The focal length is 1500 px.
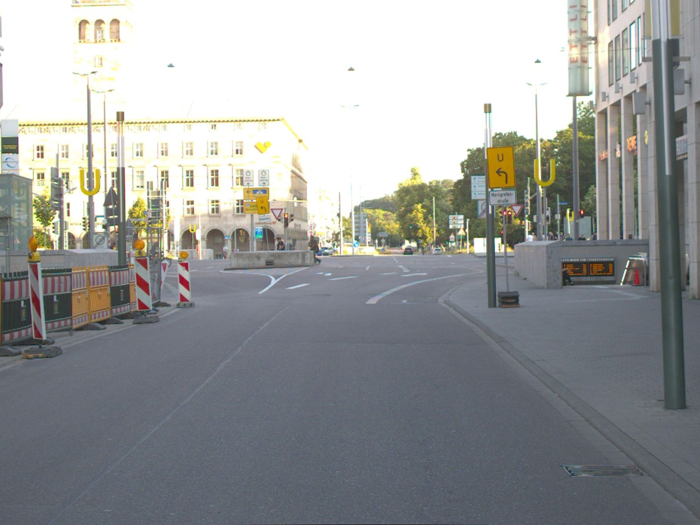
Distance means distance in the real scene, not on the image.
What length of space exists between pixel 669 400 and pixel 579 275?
3366 cm

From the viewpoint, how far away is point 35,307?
2147 cm

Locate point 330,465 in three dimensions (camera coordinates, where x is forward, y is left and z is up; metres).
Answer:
(10.51, 0.14, -1.41)

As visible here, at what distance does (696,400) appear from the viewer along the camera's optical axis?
12846mm

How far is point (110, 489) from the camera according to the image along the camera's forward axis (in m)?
9.50

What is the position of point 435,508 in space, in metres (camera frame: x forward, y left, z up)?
(8.90, -0.51, -1.45)

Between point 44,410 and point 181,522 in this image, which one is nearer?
point 181,522

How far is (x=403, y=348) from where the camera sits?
21705mm

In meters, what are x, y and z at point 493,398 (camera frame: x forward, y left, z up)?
(15.10, -1.44, -1.36)

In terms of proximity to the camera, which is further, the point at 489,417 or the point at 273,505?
the point at 489,417

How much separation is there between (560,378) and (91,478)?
27.0 ft

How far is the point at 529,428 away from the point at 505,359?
743 centimetres

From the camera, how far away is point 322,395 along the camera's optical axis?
15.3 metres

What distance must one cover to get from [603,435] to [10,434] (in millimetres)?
4886

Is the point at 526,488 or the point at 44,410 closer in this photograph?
the point at 526,488

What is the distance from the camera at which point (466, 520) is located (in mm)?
8464

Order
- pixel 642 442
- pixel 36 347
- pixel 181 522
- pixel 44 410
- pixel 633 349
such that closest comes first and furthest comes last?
pixel 181 522, pixel 642 442, pixel 44 410, pixel 633 349, pixel 36 347

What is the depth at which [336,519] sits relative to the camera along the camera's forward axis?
8.52 metres

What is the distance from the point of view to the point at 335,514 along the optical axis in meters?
8.66

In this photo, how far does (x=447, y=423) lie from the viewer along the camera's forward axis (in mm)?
13052

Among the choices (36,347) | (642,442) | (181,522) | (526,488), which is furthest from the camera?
(36,347)

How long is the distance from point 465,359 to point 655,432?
26.1ft

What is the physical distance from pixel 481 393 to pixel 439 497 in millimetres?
6427
